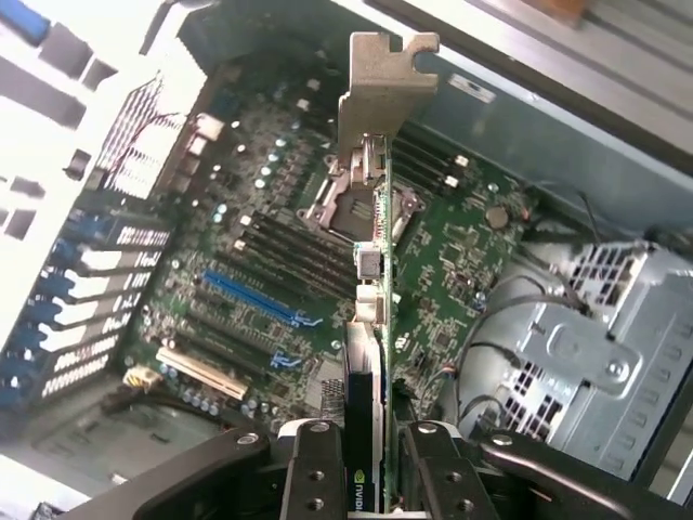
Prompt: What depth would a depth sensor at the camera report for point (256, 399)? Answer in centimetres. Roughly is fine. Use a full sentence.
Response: Point (256, 399) appears at a camera distance of 39 cm.

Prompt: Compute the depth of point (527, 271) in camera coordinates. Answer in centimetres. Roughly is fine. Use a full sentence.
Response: Seen from the camera, point (527, 271) lies at a depth of 41 cm.

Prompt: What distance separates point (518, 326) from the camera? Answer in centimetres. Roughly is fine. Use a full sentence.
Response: From the lens, point (518, 326) is about 41 cm away.

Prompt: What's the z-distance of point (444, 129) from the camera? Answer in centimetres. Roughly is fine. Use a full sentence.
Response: Point (444, 129) has a depth from the camera of 37 cm.

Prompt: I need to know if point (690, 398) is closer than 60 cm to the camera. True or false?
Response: True

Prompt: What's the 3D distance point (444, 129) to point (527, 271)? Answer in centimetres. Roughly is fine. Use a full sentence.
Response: The 3D distance between point (444, 129) and point (527, 271) comes to 16 cm.

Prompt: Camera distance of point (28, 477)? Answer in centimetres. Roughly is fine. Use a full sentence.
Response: The image puts point (28, 477) at a depth of 25 cm.

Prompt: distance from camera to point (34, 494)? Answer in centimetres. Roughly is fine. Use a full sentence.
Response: The camera sees point (34, 494) at a depth of 25 cm.

